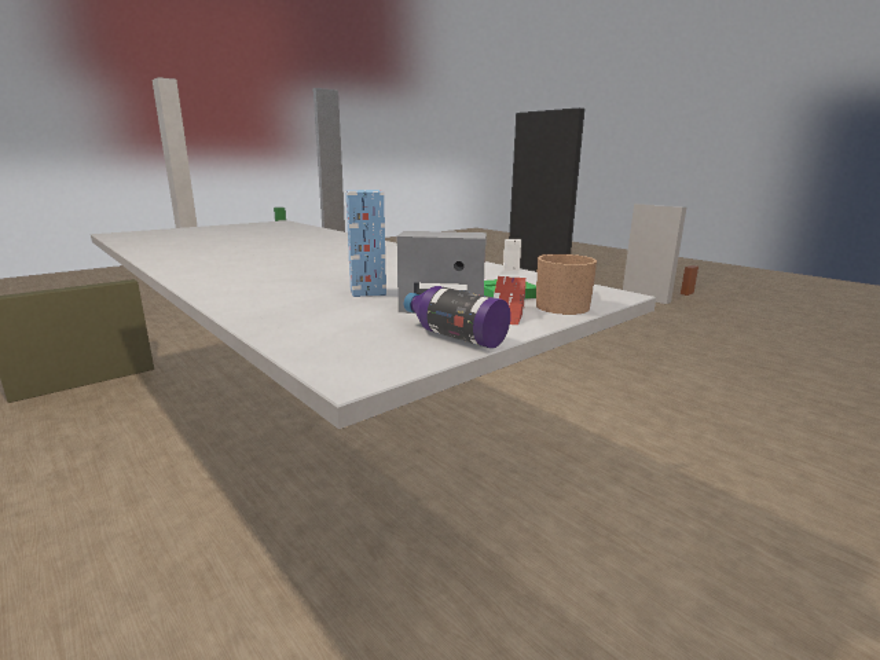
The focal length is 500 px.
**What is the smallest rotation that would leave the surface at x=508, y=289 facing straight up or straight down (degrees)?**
36

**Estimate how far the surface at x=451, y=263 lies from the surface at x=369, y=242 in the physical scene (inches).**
8

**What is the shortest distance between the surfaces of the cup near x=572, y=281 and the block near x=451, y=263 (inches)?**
4

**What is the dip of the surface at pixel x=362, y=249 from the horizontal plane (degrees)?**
90

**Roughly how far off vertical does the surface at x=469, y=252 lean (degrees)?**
0

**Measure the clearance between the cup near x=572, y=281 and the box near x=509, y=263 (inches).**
10

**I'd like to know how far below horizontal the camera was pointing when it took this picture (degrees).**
19

